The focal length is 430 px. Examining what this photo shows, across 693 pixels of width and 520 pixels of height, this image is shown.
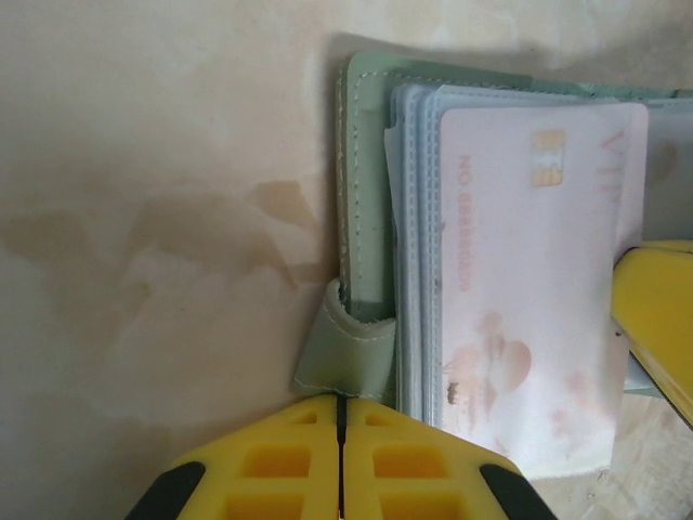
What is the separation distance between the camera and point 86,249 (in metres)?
0.061

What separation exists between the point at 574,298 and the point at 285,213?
0.228 feet

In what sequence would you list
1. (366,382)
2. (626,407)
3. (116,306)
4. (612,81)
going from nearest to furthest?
1. (116,306)
2. (366,382)
3. (612,81)
4. (626,407)

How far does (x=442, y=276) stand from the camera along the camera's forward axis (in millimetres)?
85

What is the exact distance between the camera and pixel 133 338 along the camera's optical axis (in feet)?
0.220

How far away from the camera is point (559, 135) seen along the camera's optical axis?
88 mm

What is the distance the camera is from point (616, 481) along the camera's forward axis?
0.224 metres

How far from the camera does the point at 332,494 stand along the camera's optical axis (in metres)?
0.056

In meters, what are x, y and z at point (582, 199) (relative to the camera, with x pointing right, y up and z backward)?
(0.054, 0.014, -0.093)

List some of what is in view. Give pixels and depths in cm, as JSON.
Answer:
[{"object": "card holder", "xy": [367, 195], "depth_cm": 8.1}, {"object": "pale pink card", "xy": [531, 282], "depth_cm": 9.4}]

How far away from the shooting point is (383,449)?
0.228 ft

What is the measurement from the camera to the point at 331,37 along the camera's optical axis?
0.076m

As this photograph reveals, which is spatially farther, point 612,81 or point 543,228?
point 612,81

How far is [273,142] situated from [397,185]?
2.4cm

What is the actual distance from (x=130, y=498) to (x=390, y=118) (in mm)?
82

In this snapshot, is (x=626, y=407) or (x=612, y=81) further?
(x=626, y=407)

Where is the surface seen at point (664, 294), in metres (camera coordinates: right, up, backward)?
(0.071, -0.007, -0.092)

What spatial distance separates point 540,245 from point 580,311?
0.070 ft
